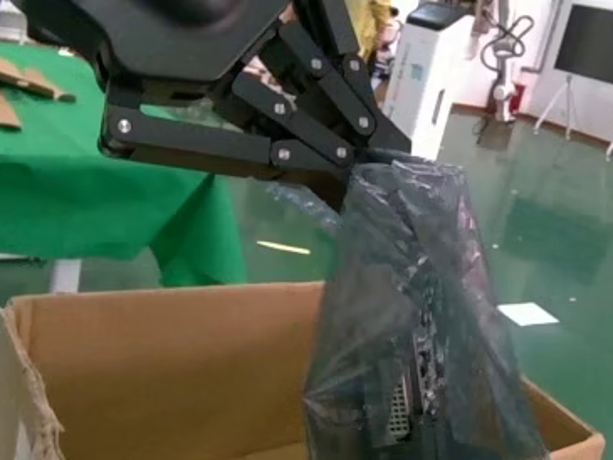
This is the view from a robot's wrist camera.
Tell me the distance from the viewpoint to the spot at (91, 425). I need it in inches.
Approx. 19 in.
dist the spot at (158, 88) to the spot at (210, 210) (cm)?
Approx. 122 cm.
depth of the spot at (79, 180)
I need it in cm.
Approx. 128 cm.
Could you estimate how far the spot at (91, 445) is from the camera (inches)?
Approx. 20 in.
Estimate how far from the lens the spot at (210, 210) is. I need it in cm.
Approx. 143 cm.
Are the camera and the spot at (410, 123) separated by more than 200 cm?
Yes.
